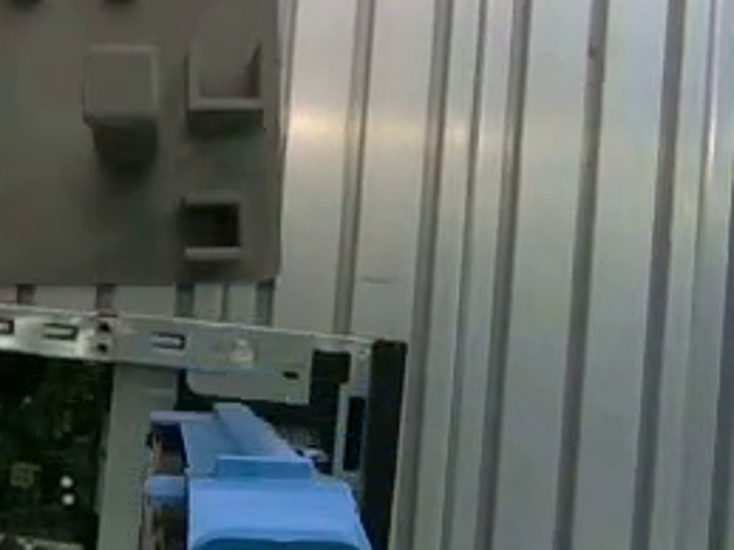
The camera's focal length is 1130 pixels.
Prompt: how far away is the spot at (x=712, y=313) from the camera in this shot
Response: 24.0 inches

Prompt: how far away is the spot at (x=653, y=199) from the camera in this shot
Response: 23.9 inches

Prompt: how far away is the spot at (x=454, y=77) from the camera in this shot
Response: 23.2 inches

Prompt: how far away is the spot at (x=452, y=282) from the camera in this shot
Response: 23.0 inches

